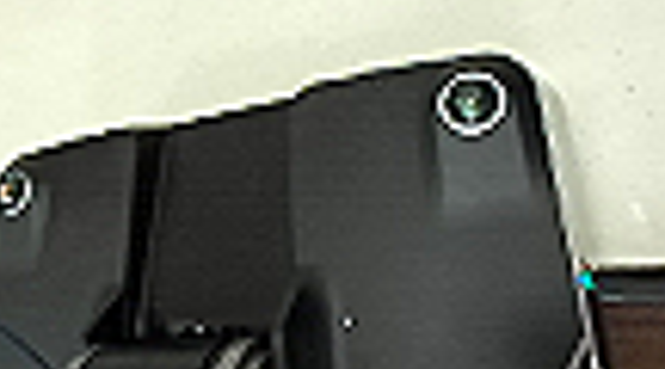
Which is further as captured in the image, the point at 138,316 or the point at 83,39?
the point at 83,39

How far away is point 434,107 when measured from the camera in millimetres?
486

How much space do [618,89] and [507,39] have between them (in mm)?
146

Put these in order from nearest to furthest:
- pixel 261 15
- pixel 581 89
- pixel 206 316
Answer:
pixel 206 316
pixel 581 89
pixel 261 15

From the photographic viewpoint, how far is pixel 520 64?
472 millimetres

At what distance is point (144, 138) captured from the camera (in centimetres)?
62.2

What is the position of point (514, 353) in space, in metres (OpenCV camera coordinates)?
(0.136, 0.127, 0.430)

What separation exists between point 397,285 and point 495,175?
12.2 centimetres

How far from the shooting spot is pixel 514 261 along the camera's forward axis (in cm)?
44.5

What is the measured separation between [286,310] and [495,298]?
0.544 feet

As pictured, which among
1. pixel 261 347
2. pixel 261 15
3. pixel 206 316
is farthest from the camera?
pixel 261 15

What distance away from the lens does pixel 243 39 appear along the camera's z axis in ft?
2.886

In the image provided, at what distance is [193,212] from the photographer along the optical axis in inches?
23.68

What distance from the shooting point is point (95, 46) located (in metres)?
0.996

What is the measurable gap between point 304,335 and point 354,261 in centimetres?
7.4

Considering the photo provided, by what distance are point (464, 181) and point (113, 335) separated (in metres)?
0.372

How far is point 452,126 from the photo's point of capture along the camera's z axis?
475 mm

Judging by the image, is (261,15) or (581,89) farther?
(261,15)

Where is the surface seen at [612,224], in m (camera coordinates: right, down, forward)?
(0.320, 0.045, 0.654)

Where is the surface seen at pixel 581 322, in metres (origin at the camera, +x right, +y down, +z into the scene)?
(0.182, 0.101, 0.421)

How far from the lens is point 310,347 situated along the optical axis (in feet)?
1.524

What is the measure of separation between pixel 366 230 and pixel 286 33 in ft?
1.549
